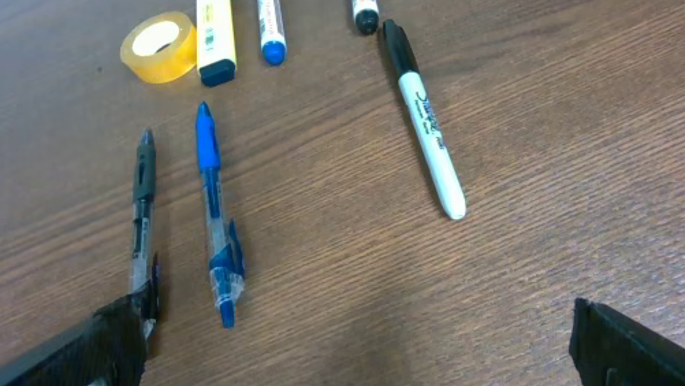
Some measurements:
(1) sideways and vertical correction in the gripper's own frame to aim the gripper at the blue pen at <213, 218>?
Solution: 0.078 m left, then 0.052 m down
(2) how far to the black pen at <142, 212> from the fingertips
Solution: ~0.197 m
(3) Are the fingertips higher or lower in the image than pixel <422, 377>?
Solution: higher
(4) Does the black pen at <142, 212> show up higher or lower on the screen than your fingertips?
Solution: higher
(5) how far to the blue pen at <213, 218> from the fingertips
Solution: ~0.157 m
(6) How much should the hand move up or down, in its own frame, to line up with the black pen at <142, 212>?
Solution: 0.058 m down
